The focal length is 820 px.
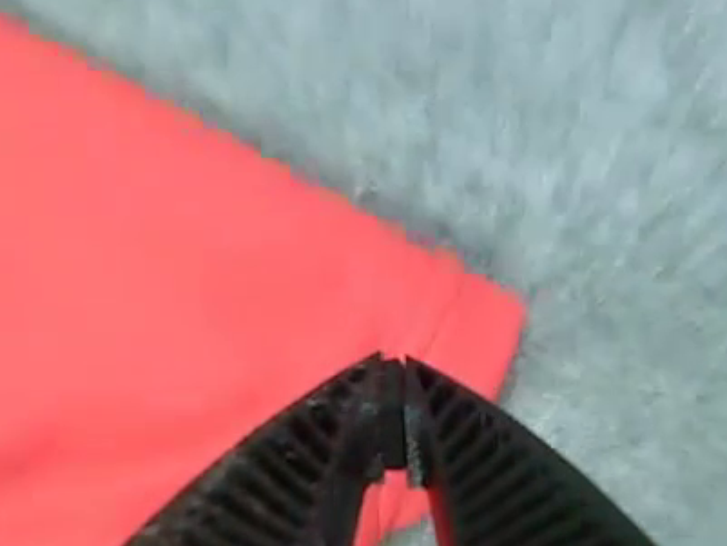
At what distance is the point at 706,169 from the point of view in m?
0.209

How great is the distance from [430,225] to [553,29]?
0.056m

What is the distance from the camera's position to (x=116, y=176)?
0.198 meters

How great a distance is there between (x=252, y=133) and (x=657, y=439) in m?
0.136

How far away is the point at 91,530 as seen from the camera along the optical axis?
21.2cm

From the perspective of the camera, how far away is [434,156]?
20.3cm

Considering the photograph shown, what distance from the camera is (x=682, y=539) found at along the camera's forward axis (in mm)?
230

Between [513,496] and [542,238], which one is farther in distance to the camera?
[542,238]

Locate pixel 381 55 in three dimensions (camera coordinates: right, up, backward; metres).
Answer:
(0.004, 0.052, -0.198)

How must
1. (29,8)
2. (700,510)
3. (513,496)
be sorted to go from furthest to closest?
(700,510) > (29,8) > (513,496)

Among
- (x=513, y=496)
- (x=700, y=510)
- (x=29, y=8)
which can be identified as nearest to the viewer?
(x=513, y=496)

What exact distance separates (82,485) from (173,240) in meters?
0.066

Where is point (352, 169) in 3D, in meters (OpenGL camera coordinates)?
(-0.003, 0.025, -0.203)

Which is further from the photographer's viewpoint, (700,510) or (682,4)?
(700,510)

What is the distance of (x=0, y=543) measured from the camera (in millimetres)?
212

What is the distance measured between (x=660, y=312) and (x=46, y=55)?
0.164m

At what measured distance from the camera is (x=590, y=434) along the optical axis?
22.1 centimetres

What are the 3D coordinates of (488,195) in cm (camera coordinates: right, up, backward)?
(3.2, 2.0, -20.6)

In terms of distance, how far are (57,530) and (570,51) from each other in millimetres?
174

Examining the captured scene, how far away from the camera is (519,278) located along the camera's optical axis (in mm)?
211

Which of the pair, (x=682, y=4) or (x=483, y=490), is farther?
(x=682, y=4)

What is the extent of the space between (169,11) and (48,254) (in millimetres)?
63

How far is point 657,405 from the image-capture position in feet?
0.727
